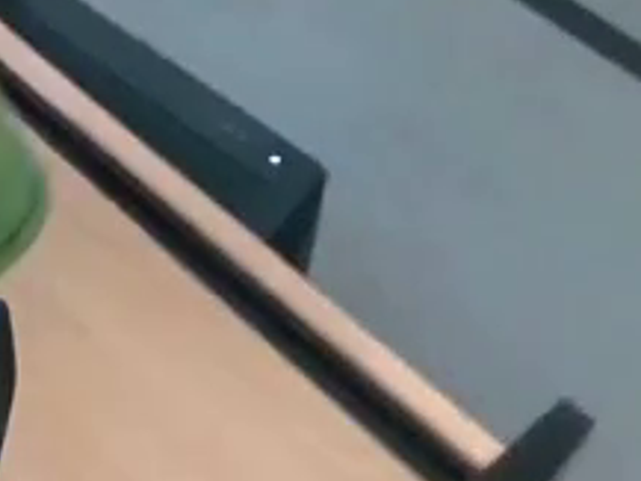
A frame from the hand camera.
checking depth order, the spot at pixel column 143, row 13 or the spot at pixel column 249, row 157 nearer the camera? The spot at pixel column 249, row 157
Less than 0.3 m between the lens and the spot at pixel column 98, row 140? Return a boolean. False
What depth does the camera see the spot at pixel column 323, row 33 at? A rough figure will do. 1.6 m
Distance of the spot at pixel column 574, row 149 from the lens? A rough figure will do. 1.5 m
Find the distance between the spot at pixel column 367, row 382 and the camera. A rough figure will do. 0.4 m
Is the spot at pixel column 412, row 134 less than 3 m away from where the picture was taken? Return a boolean. True
how far is it the spot at pixel column 367, row 382 to the spot at pixel column 98, row 140
A rough figure will do. 0.2 m
